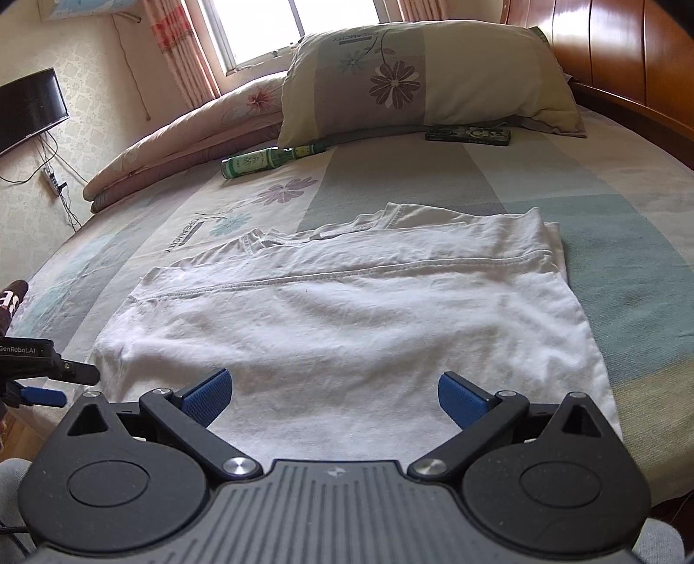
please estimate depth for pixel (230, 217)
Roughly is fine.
Roughly 50 cm.

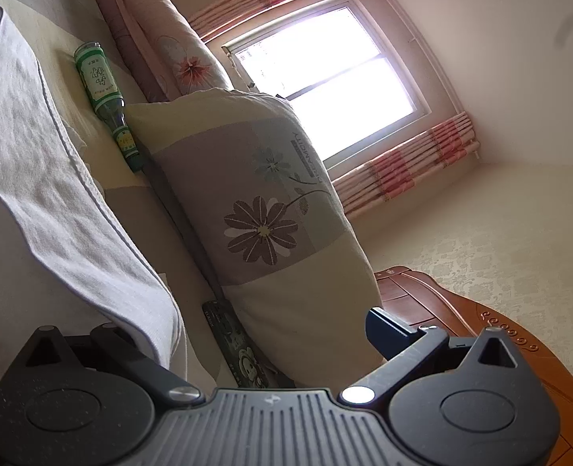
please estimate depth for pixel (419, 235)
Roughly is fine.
Roughly 194 cm.

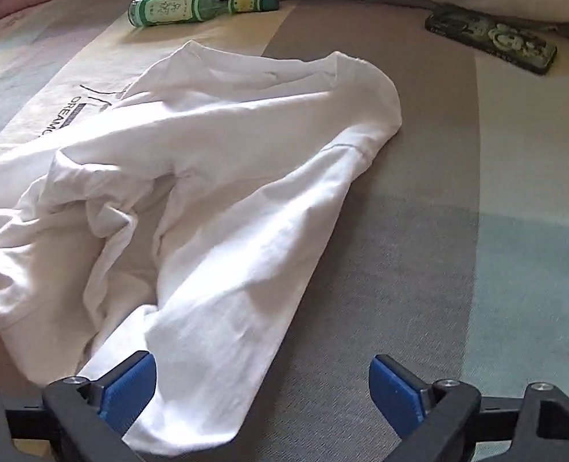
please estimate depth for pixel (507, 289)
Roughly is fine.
Roughly 24 cm.

